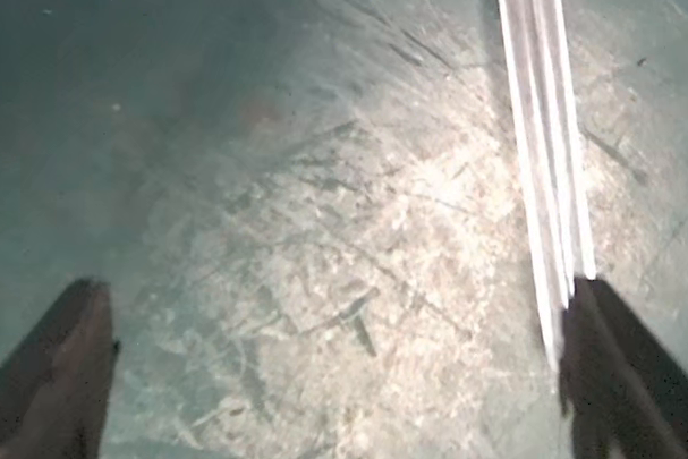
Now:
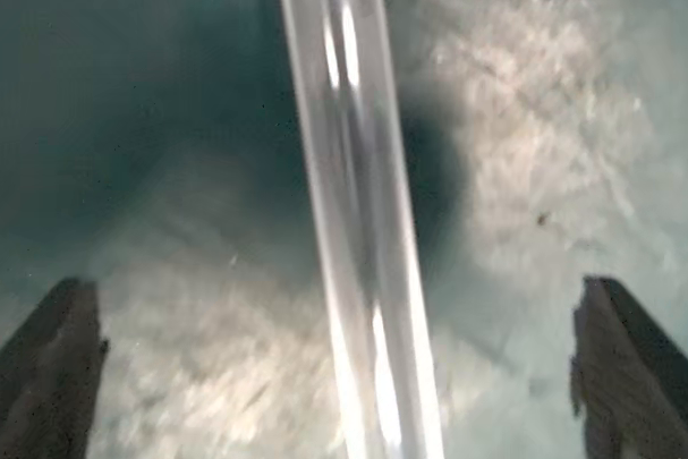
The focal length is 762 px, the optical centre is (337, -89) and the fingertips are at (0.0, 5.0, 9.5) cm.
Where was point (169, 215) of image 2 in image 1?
[407, 48]
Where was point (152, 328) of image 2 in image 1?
[395, 122]
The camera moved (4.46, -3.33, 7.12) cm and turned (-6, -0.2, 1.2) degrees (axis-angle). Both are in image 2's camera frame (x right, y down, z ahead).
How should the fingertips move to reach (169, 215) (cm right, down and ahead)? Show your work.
Match in image 1: (407, 48)
Lens distortion: small
With the camera's turn undone = (407, 48) rotated by (6, 0.2, -1.2) degrees = (411, -35)
Disparity in y = -35 - 215 = -250 px
Pixels from centre = -35 - (-89) = 54 px
Depth = (focal length * move down - pixels from centre * move ahead) / disparity = (762 * (-3.33) - 54 * 7.12) / (-250) = (-2537.46 - 384.48) / (-250) = -2921.94 / (-250) = 11.7 cm
Right of the camera ~ -2.6 cm
Down from the camera ~ 4.4 cm
Offset = (right, down, depth) - fingertips = (-2.6, 4.4, 11.7) - (0.0, 5.0, 9.5) = (-2.6, -0.6, 2.2) cm
Is that point where the fingertips would close? no
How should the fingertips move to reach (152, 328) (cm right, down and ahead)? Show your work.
Match in image 1: (395, 122)
Lens distortion: small
With the camera's turn undone = (395, 122) rotated by (6, 0.2, -1.2) degrees = (400, 37)
Disparity in y = 37 - 328 = -291 px
Pixels from centre = 37 - (-89) = 126 px
Depth = (focal length * move down - pixels from centre * move ahead) / disparity = (762 * (-3.33) - 126 * 7.12) / (-291) = (-2537.46 - 897.12) / (-291) = -3434.58 / (-291) = 11.8 cm
Right of the camera ~ -2.9 cm
Down from the camera ~ 6.1 cm
Offset = (right, down, depth) - fingertips = (-2.9, 6.1, 11.8) - (0.0, 5.0, 9.5) = (-2.9, 1.1, 2.3) cm
Is that point where the fingertips would close? no
